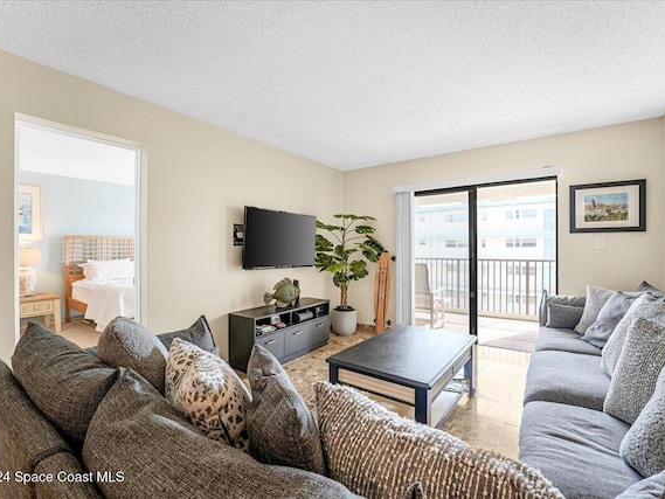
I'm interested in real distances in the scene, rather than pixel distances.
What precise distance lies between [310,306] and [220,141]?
204 cm

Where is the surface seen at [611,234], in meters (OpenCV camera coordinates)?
(2.77, -0.15, 3.13)

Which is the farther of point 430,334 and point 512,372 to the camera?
point 512,372

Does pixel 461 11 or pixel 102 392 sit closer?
pixel 102 392

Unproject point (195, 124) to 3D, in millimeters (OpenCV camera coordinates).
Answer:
(-1288, -1183, 3088)

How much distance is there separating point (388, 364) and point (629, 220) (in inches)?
114

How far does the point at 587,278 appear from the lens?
3236mm

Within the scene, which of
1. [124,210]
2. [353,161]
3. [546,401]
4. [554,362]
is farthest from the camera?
[124,210]

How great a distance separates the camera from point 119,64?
2.17 m

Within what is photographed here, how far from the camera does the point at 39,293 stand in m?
4.22

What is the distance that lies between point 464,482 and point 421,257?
405 cm

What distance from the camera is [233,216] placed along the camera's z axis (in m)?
3.46

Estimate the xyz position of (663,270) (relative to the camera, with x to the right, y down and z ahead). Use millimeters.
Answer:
(3071, 195, 2917)

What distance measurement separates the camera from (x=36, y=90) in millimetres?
2189

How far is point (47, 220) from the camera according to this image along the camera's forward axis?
478 centimetres

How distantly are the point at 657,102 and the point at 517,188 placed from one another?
190 cm

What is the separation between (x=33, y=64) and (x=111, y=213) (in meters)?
3.83

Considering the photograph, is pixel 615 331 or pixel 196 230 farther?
pixel 196 230

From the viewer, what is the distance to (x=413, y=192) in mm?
4376

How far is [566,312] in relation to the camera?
2.77 meters

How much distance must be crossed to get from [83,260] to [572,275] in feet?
21.6

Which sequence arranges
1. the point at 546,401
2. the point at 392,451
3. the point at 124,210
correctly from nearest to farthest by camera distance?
the point at 392,451 → the point at 546,401 → the point at 124,210

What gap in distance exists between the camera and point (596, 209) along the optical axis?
10.4 ft
